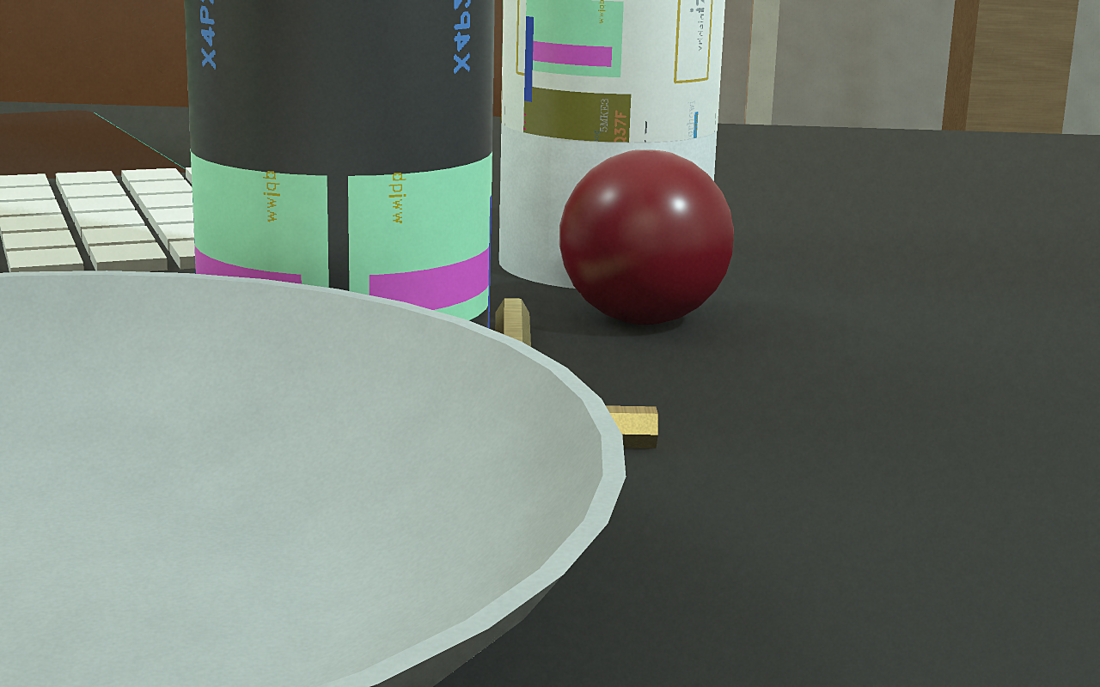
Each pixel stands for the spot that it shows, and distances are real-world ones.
Estimate the distance that separates the point at (131,531) and the point at (637,507). Roughly is fine.
86 mm
Estimate the distance that separates the point at (273,185) and the ball at (646,236). Roughly is fine.
99 mm
Estimate the distance that separates the point at (750,491) and the point at (14,264). Roughly is fine.
182 mm
Estimate the distance that separates the point at (27,367) and the point at (733,19). Roughly is fine.
4556 mm
